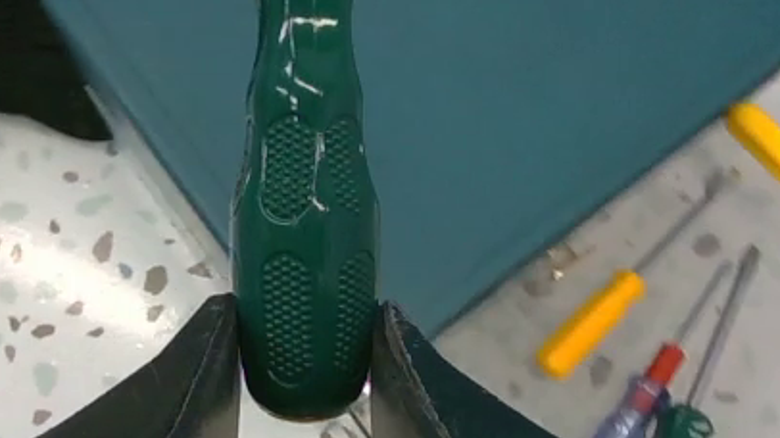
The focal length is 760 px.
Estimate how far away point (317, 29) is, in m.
0.124
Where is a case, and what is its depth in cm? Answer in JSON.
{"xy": [548, 0], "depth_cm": 35.7}
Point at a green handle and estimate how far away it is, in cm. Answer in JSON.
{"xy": [302, 193], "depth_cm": 12.5}
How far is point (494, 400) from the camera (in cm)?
9.3
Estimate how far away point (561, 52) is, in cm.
34.7
